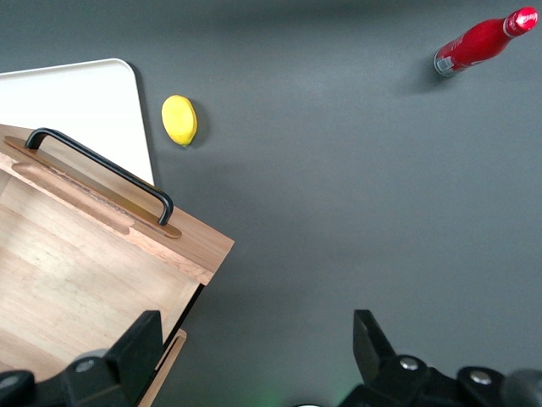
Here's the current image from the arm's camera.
**If paper is unrolled rightward across the image from beyond both, which of the yellow lemon at (179, 120) or the black handle at (35, 140) vanishes under it first?**
the black handle

**Suppose the picture is reflected across a vertical line. Would the black handle at (35, 140) then sit to the left or right of the yellow lemon at (179, 120)?**
right

